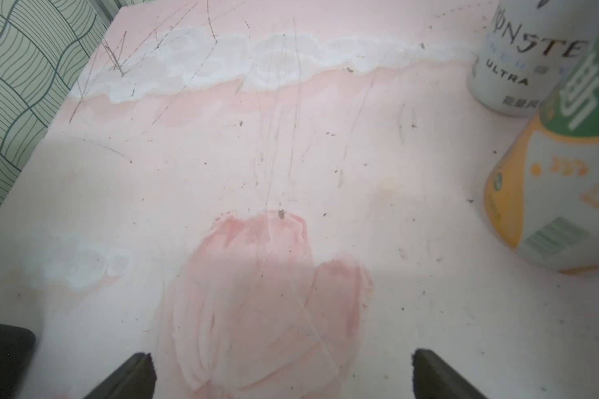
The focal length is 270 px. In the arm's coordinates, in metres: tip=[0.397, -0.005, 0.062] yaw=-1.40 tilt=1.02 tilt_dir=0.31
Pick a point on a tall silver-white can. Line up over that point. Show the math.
Tall silver-white can: at (551, 14)
Going straight down, the gripper lands at: (302, 372)
Offset right in the picture: about 0.128 m
Offset up in the picture: about 0.129 m
Picture right, in the arm's axes = (cos(yaw), sin(yaw)) = (cos(-1.40), sin(-1.40)) = (0.170, -0.985)
Picture up, in the arm's axes = (-sin(yaw), cos(yaw)) = (0.985, 0.170)
Move = offset right * picture right + offset up * picture up = 0.128 * (0.170, -0.985) + 0.129 * (0.985, 0.170) = (0.149, -0.104) m
New position = tip + move = (0.397, -0.005) + (0.149, -0.104) = (0.546, -0.109) m
Distance to move = sqrt(0.149^2 + (-0.104)^2) = 0.182 m
Lined up already (within 0.02 m)? 0.182 >= 0.02, so no
